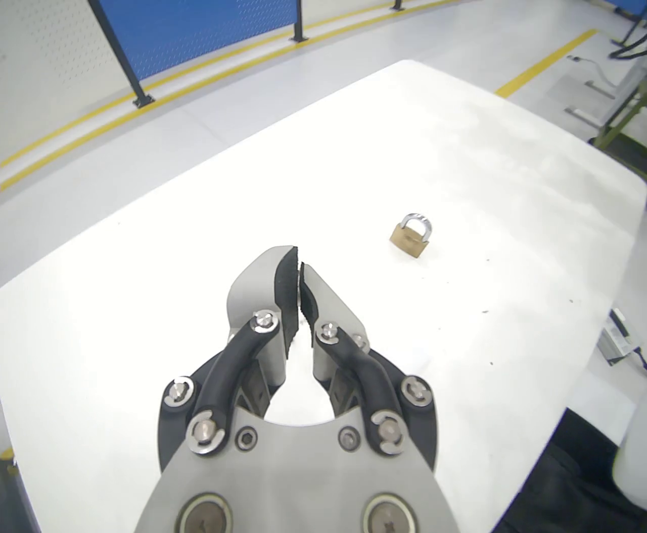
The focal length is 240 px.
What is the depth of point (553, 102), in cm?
162.6
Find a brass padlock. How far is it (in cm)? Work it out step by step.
Location: (410, 235)
Edge pixels: (398, 223), (428, 243)
Span in pixels = √((428 − 398)² + (243 − 223)²) = 36 px
Real span ≈ 4.5 cm
Depth = focal length × real span / span in pixels = 240 × 4.5 / 36 = 30.0 cm
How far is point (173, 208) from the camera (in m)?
0.37
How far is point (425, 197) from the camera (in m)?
0.37
